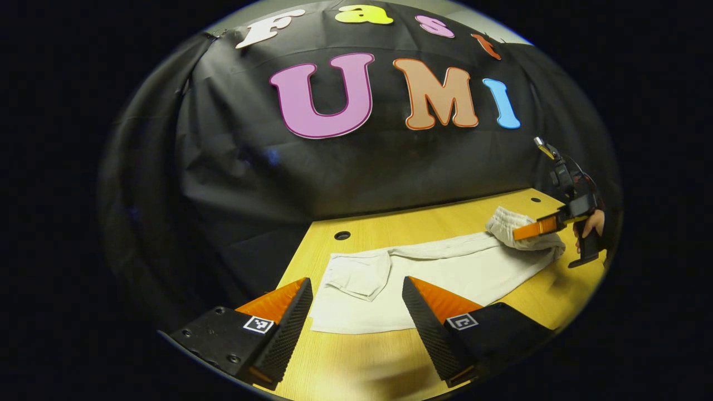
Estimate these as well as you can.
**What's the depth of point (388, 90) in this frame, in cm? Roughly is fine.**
43 centimeters

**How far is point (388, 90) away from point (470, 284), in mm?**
595 millimeters

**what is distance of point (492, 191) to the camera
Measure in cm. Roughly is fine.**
61 centimeters

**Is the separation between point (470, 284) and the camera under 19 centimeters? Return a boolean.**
False

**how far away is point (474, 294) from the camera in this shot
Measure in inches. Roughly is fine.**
9 inches

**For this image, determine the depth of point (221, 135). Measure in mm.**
418 millimeters

